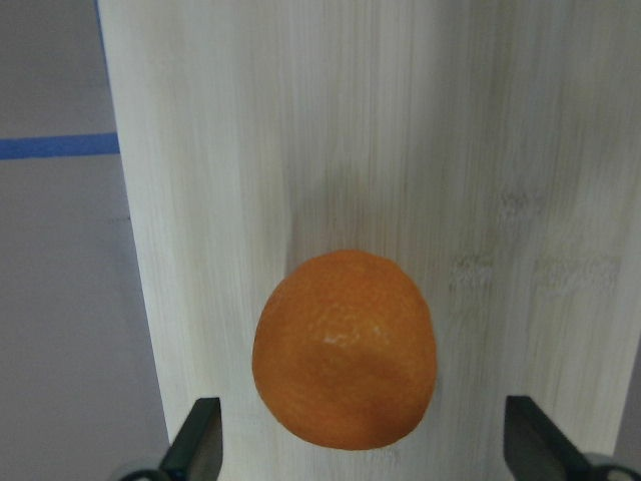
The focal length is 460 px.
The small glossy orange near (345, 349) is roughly 5.7 centimeters across.
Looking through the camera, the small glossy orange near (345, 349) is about 13.0 centimeters away.
